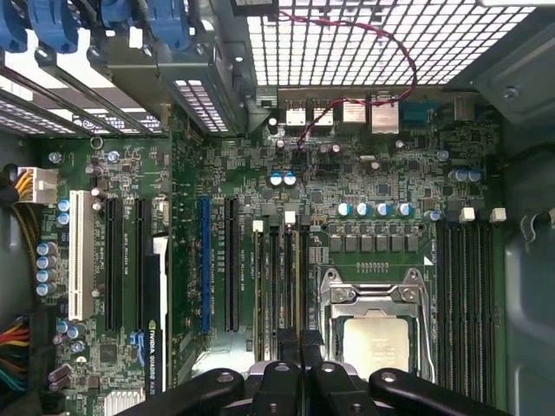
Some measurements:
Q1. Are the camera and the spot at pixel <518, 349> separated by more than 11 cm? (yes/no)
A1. yes

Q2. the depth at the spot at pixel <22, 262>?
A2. about 22.8 cm

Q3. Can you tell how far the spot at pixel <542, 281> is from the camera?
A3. about 20.6 cm

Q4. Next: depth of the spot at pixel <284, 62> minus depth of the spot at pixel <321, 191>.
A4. about -6.5 cm

